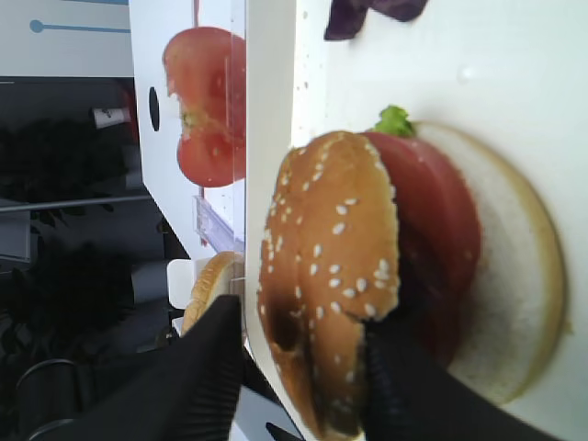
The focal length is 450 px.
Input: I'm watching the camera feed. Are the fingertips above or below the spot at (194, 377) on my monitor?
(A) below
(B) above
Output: B
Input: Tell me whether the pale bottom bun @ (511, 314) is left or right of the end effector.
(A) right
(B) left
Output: A
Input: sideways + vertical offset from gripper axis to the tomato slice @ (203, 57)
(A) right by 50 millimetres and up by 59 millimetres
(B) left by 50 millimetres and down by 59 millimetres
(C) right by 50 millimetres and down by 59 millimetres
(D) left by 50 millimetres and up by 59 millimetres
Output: D
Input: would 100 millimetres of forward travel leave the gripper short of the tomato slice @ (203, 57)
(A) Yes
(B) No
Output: A
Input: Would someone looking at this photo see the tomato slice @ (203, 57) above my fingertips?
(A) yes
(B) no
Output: A
